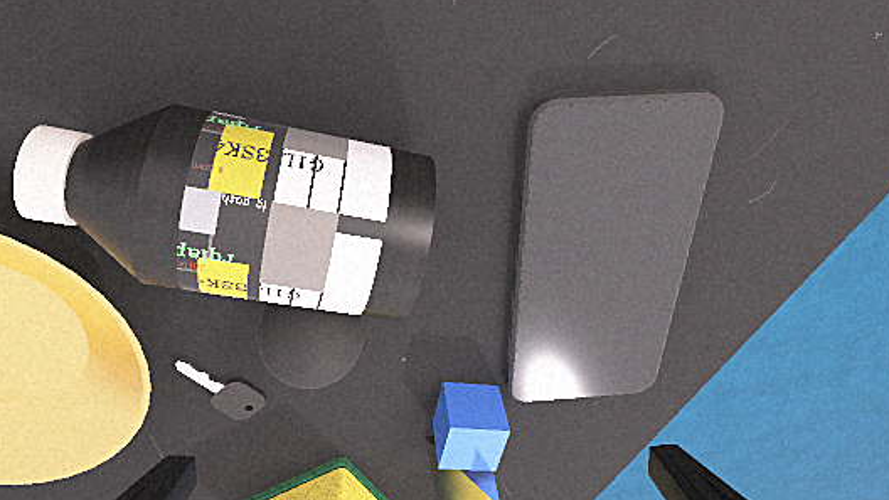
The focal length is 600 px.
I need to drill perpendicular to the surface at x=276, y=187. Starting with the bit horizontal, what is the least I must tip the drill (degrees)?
~45 degrees

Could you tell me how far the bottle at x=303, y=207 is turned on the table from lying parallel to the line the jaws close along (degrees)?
~15 degrees

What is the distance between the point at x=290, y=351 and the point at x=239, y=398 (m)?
~0.079 meters

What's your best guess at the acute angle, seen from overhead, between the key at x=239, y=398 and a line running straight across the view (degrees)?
~50 degrees

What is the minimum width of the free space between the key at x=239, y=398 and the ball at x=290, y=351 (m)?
~0.038 meters

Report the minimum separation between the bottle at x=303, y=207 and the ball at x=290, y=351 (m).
~0.008 meters

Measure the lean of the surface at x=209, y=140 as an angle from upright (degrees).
~22 degrees

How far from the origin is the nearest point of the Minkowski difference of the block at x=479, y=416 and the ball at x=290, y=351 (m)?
~0.057 meters

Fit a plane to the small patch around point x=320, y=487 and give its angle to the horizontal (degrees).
~88 degrees

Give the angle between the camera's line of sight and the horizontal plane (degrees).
~56 degrees

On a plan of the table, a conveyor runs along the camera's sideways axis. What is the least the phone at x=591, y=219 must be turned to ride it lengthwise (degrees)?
~90 degrees

